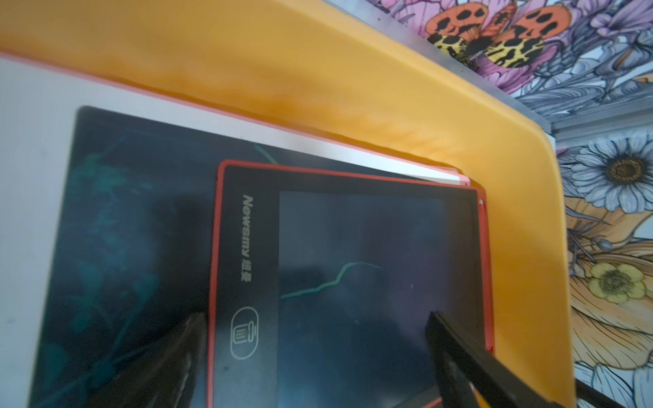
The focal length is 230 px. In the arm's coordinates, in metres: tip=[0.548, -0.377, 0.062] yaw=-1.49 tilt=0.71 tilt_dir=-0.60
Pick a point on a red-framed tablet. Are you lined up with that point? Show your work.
Red-framed tablet: pixel (341, 254)
Spot straight below the gripper: (296, 305)
Offset right in the picture ~ 0.029 m
Offset up in the picture ~ 0.022 m
Picture right, in the arm's axes = (cos(yaw), sin(yaw)) = (cos(-1.49), sin(-1.49)) = (0.081, -0.997)
Picture up, in the arm's axes = (-sin(yaw), cos(yaw)) = (0.997, 0.081)
Move = offset right * picture right + offset up * picture up = 0.029 * (0.081, -0.997) + 0.022 * (0.997, 0.081) = (0.024, -0.027) m
Goal = tip + move = (0.548, -0.377) + (0.024, -0.027) = (0.572, -0.404) m
Distance to move = sqrt(0.024**2 + (-0.027)**2) = 0.036 m
Lined up (within 0.02 m)? 0.036 >= 0.02, so no
